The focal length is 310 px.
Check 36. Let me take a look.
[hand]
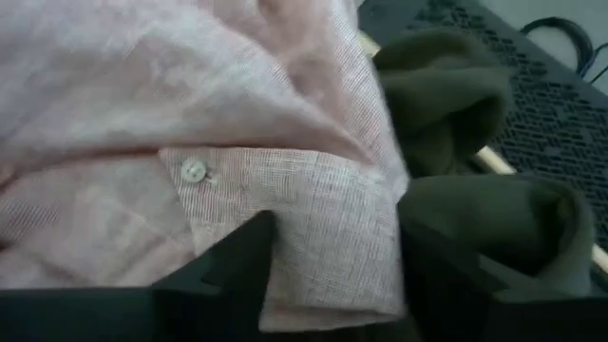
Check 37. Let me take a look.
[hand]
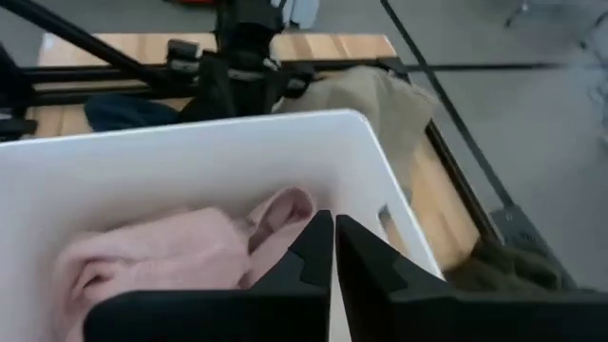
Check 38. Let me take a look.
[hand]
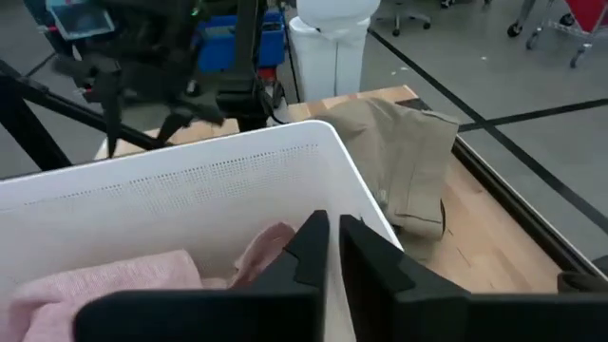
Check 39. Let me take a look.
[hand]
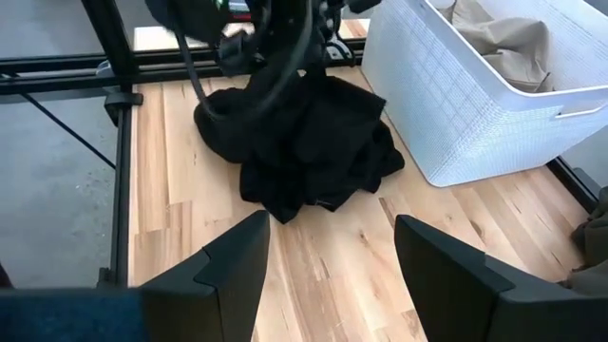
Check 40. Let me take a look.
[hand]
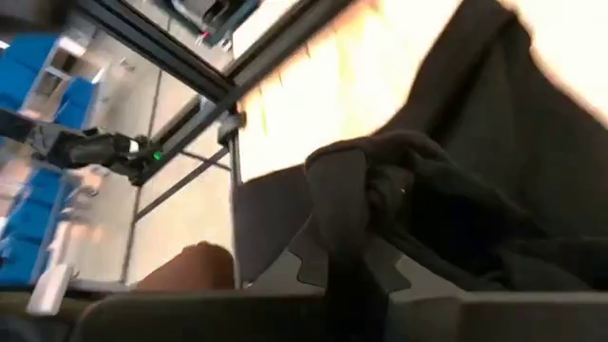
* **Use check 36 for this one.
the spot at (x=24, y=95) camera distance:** 11.6 cm.
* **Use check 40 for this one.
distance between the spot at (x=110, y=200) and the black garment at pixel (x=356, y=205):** 334.4 cm.
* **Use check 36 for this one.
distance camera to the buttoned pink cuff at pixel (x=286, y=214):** 9.4 cm.
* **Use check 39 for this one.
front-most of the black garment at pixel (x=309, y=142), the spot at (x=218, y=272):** The spot at (x=218, y=272).
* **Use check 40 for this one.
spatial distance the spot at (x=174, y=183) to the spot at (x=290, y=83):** 198.4 cm.
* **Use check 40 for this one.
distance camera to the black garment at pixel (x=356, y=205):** 9.2 cm.
